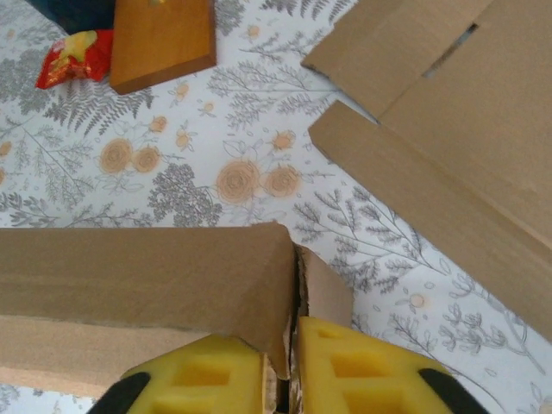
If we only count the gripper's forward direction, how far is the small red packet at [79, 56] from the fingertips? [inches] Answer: 13.1 inches.
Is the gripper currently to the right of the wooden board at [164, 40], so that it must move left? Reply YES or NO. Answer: YES.
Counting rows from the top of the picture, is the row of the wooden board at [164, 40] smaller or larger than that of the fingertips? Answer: Smaller.
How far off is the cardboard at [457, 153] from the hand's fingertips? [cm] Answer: 21.3 centimetres.
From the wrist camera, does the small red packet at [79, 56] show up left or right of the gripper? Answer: Left.
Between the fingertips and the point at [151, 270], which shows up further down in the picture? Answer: The fingertips.
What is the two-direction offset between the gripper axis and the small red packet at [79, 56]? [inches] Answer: 8.5 inches to the left and 2.6 inches up.
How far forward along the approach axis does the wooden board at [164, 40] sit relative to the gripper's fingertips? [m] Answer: 0.326 metres.
